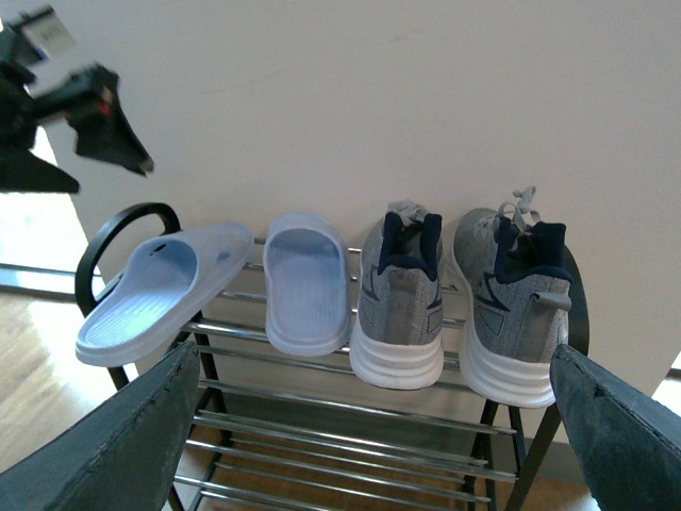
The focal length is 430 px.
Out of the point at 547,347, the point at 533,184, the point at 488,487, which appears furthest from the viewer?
the point at 488,487

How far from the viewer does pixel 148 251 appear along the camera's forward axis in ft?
1.47

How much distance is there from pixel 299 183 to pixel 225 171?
10.1 centimetres

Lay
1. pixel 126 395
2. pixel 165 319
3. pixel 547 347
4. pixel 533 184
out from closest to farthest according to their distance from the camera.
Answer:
pixel 126 395, pixel 547 347, pixel 165 319, pixel 533 184

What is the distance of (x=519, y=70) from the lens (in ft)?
1.44

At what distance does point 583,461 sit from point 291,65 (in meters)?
0.48

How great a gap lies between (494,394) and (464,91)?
317 mm

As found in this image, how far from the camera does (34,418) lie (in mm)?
1000

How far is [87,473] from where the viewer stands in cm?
6.1

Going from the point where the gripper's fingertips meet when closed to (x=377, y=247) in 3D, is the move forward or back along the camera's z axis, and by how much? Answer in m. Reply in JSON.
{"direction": "forward", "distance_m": 0.302}

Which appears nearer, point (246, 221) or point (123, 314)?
point (123, 314)

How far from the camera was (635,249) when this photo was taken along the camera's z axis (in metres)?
0.53

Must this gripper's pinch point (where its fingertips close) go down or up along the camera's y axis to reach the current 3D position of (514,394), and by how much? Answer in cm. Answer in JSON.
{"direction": "down", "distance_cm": 7.9}

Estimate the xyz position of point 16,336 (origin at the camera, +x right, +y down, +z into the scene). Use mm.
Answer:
(-969, 228, 1254)

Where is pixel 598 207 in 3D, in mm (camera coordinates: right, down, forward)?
(309, -64, 504)

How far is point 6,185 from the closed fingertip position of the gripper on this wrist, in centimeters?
31.0

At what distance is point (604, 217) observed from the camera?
510mm

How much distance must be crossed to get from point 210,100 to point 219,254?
194 mm

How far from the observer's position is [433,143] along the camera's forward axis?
0.49 meters

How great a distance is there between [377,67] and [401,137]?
82mm

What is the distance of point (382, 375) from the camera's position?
342mm

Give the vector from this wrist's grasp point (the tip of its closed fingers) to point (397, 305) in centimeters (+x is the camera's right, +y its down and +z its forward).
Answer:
(3.3, 1.0, 21.0)

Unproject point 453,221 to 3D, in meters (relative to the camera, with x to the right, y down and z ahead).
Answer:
(0.144, -0.049, 0.541)

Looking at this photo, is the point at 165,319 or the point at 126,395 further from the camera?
the point at 165,319

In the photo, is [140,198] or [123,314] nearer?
[123,314]

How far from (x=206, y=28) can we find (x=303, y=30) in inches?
4.34

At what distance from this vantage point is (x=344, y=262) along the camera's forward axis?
1.522 feet
